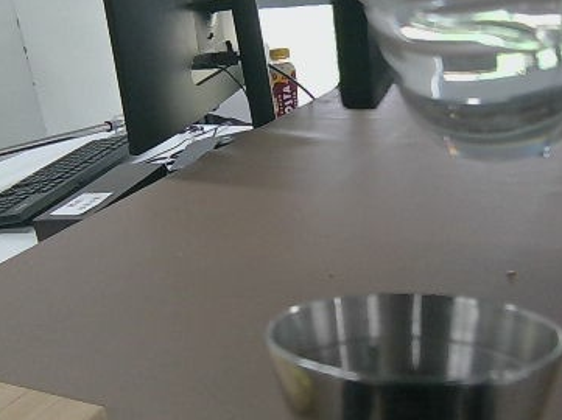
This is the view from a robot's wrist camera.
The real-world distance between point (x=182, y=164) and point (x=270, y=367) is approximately 72.0 centimetres.
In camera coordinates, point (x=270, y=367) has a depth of 49.8 centimetres.
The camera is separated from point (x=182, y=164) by 117.9 centimetres.
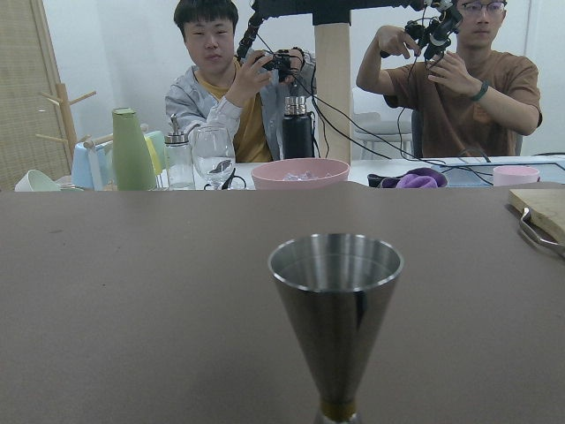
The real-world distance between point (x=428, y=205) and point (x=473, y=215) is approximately 5.9 centimetres.
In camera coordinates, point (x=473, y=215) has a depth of 49.7 centimetres.
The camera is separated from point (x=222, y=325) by 31.3 centimetres.
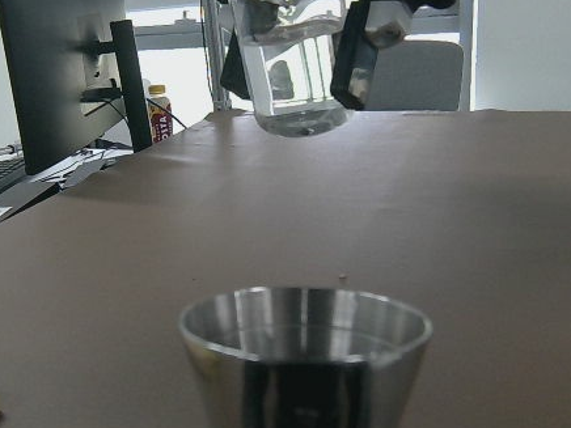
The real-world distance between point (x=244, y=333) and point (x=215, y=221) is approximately 54.3 centimetres.
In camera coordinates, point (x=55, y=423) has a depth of 41.8 centimetres.
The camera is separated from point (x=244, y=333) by 22.1 centimetres.
